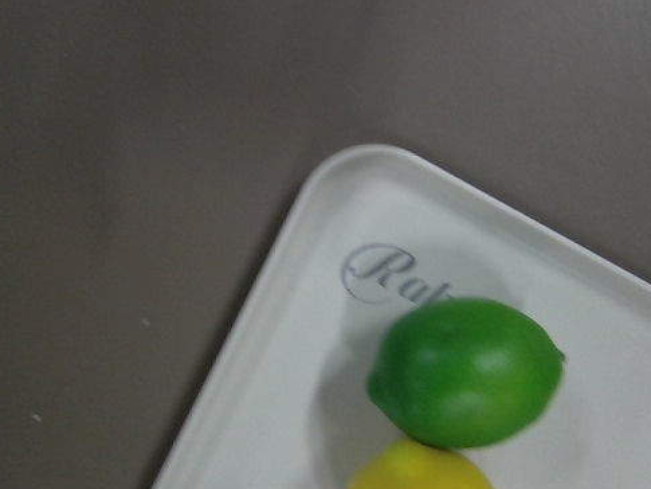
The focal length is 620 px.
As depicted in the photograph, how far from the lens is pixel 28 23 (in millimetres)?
246

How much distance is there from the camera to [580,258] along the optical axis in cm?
26.1

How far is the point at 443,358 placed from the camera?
22.7 centimetres

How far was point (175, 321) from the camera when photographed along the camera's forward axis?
25.7 centimetres

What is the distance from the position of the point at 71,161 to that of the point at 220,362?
0.103 meters

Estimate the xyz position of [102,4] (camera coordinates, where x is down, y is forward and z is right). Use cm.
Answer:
(-9.8, 24.8, -9.1)

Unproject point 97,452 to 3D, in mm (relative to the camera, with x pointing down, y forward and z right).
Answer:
(87, 258, -95)

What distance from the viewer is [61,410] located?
257 mm

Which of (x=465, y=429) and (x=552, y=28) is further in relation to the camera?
(x=552, y=28)

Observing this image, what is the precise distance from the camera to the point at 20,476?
0.257 meters

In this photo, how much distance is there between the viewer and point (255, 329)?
10.14 inches

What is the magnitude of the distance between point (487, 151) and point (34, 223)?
0.190 metres

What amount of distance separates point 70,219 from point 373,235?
0.411ft

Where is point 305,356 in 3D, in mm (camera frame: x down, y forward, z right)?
(46, 259, -8)

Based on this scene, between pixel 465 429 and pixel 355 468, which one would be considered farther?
pixel 355 468

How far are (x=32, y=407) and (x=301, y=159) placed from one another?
15.2cm

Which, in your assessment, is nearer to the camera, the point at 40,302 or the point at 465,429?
the point at 465,429

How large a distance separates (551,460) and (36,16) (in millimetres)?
279

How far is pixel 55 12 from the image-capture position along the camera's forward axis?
0.247 metres

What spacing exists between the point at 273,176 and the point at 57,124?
91 millimetres

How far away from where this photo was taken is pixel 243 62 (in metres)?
0.253
